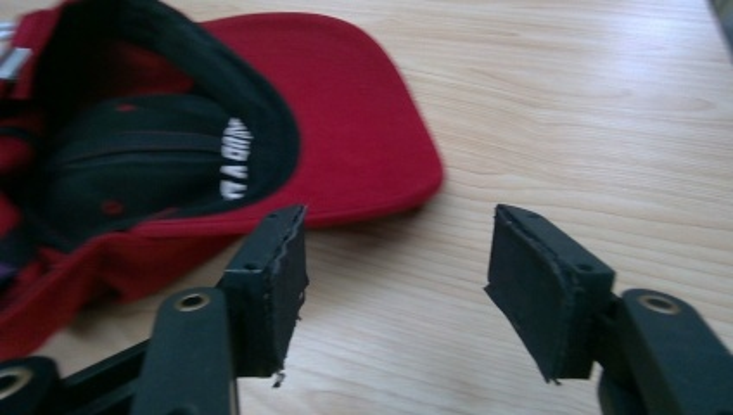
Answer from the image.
**Question:** is point (94, 206) closer than 14 centimetres to the camera
**Answer:** nope

**Question:** Where along the depth axis is point (185, 153), counting from the camera? No need to be exact.
**Answer:** 19 centimetres

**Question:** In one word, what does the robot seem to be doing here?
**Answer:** Grasping

**Question:** Would point (443, 242) be farther from the viewpoint than the red cap at (216, 147)?
**Answer:** nope

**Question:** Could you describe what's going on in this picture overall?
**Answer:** A red baseball cap with a dark lining lies upside down on a light wood-grain surface, partly cut off at the left edge. Two black gripper jaws reach in from the bottom of the view, open and with nothing between them but the bare surface.

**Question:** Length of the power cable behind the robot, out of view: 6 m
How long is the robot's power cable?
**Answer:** The power cable is 6 m long.

